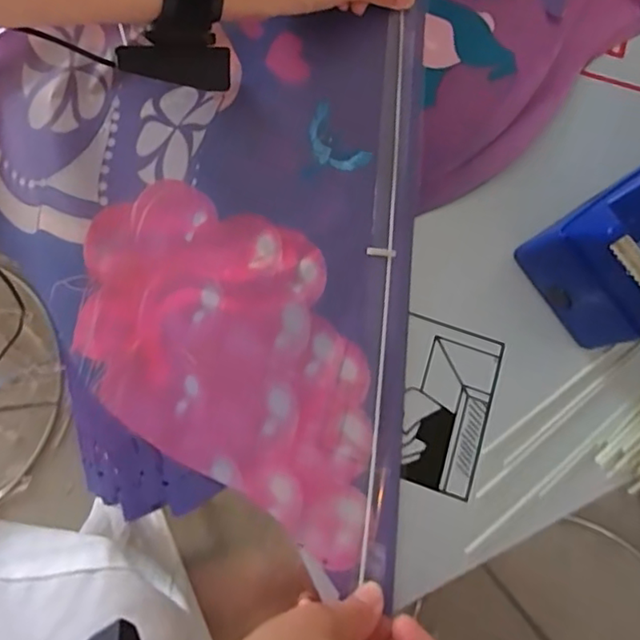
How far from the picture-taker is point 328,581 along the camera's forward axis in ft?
1.171

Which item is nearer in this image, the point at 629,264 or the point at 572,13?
the point at 629,264

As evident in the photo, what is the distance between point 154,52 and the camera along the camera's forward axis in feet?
1.103

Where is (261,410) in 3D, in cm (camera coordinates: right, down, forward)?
(-3.5, 4.9, 36.2)

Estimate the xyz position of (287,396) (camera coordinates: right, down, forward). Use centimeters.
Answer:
(-2.0, 4.1, 36.3)

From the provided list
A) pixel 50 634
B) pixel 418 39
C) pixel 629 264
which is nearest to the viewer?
pixel 629 264

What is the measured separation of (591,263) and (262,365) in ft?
0.630

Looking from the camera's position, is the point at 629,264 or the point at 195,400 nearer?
the point at 629,264

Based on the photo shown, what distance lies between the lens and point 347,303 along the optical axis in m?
0.368

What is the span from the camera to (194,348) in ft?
1.193

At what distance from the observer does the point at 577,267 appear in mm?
311

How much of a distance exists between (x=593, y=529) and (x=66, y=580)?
690mm

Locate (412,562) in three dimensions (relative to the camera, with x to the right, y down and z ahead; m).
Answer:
(0.051, 0.130, 0.362)

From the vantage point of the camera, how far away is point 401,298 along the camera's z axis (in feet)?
1.212

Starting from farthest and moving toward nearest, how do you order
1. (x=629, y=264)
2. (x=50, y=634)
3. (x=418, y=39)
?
(x=418, y=39) > (x=50, y=634) > (x=629, y=264)

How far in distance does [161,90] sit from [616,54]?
317mm

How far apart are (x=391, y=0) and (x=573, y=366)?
0.866ft

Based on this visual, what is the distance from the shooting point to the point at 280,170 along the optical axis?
37.4 centimetres

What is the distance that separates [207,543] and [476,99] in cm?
35.0

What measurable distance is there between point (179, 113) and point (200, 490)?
237 mm

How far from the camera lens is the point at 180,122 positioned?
0.374 meters

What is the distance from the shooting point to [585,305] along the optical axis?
12.92 inches
